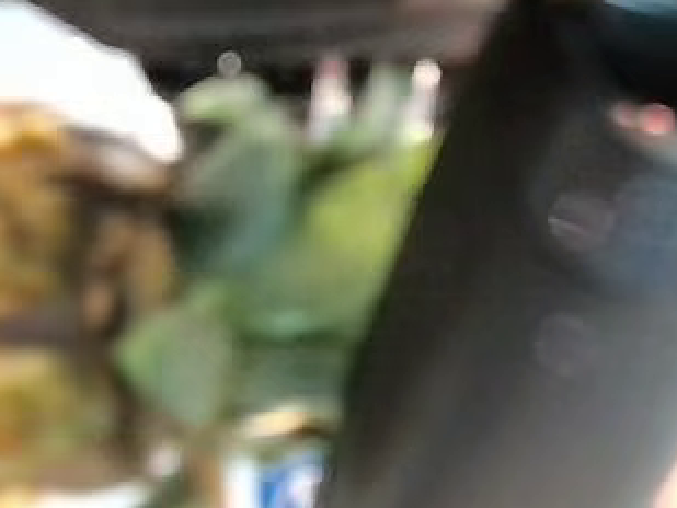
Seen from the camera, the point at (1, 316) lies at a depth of 9.4 centimeters.
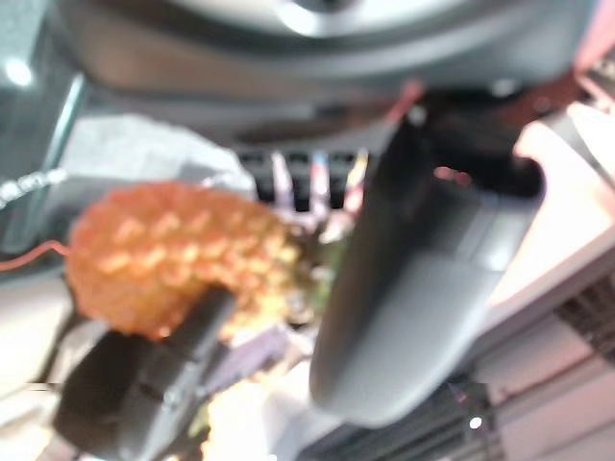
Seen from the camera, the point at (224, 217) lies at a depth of 17.4 centimeters.
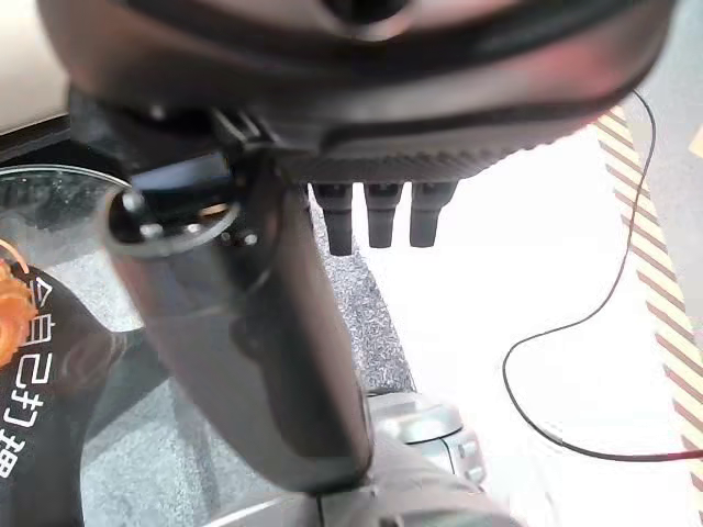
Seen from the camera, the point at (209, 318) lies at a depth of 5.9 centimeters.
